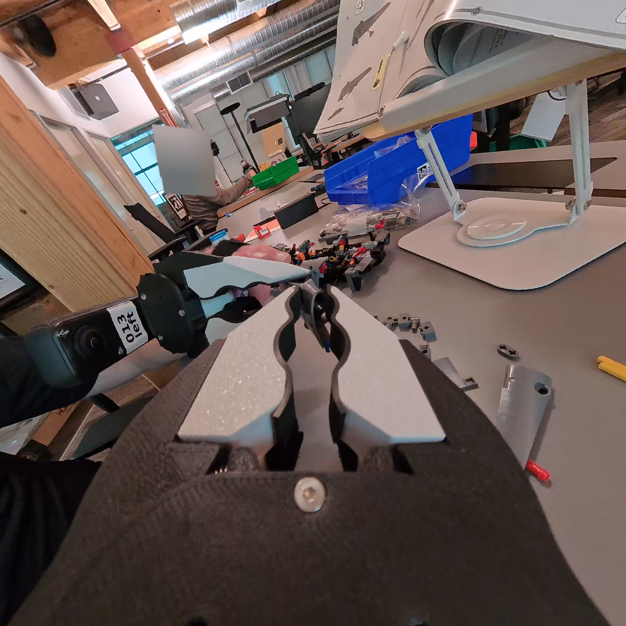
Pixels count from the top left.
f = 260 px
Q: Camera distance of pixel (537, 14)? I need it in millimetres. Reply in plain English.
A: The depth is 160 mm.
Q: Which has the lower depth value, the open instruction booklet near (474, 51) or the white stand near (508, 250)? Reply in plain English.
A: That would be the open instruction booklet.
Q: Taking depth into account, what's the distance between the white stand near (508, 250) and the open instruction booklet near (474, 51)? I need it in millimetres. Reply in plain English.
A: Around 190 mm, point to point.
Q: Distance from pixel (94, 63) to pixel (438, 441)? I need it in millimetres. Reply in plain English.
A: 5874 mm or so.
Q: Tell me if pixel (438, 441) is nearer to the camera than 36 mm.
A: No
